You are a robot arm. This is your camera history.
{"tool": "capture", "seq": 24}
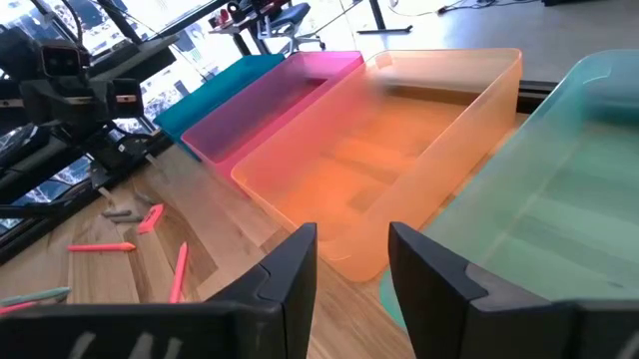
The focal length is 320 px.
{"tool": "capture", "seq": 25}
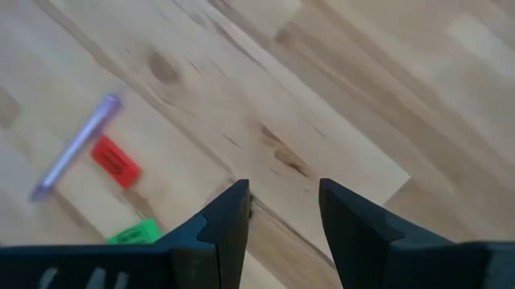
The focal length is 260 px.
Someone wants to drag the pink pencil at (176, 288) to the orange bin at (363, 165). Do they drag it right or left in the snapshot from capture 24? right
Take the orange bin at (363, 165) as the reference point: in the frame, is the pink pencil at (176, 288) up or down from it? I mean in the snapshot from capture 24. down
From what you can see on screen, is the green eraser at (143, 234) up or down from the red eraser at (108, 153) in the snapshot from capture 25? down
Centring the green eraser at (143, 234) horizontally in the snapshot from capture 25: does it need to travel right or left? right
